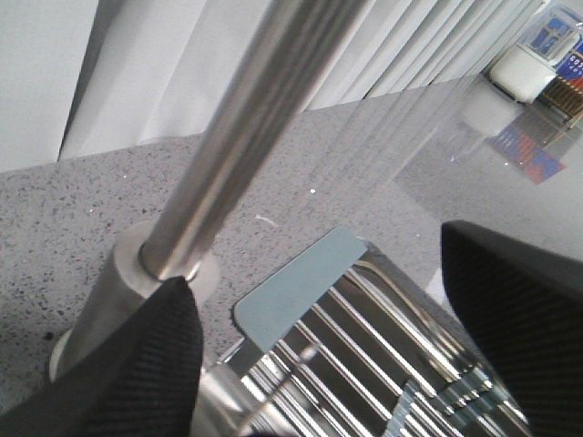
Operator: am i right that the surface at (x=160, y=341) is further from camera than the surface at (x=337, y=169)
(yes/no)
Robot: no
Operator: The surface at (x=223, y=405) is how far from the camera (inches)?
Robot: 7.0 inches
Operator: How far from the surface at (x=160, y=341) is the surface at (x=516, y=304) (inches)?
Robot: 2.8 inches
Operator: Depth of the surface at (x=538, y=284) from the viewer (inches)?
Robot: 3.1 inches
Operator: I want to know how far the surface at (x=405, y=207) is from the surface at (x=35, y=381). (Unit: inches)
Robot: 17.6 inches
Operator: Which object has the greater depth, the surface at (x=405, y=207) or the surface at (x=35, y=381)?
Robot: the surface at (x=405, y=207)
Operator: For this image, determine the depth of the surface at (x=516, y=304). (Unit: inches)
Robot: 3.4 inches
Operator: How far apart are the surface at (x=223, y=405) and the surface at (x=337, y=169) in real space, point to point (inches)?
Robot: 15.1 inches
